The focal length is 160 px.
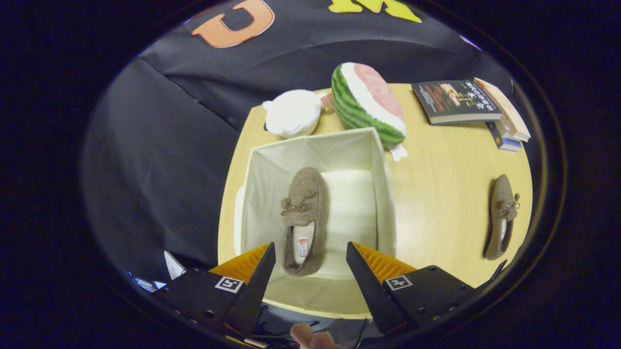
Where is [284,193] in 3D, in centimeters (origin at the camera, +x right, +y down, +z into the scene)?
(-6.1, 3.8, 31.0)

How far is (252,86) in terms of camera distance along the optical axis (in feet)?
1.790

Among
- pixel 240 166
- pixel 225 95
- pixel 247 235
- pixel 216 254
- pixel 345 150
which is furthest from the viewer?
pixel 216 254

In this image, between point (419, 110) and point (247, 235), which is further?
point (419, 110)

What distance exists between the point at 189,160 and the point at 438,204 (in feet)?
3.263

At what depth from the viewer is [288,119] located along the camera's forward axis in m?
0.352

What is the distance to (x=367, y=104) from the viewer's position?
0.253 meters

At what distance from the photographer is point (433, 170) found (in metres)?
0.280

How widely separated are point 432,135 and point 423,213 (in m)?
0.227

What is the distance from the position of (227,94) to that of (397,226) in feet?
2.913

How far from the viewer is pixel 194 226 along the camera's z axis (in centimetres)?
65.3

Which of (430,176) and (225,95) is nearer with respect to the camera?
(430,176)

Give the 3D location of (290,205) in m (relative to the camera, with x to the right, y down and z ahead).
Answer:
(-0.048, 0.063, 0.301)

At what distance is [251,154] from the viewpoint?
22.4 centimetres

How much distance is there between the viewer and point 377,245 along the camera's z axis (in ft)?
0.834

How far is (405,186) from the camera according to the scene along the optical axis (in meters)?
0.294

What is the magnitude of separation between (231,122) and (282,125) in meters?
0.645

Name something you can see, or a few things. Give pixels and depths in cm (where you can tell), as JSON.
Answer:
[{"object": "watermelon plush", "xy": [364, 104], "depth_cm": 25.5}, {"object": "book", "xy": [456, 101]}]
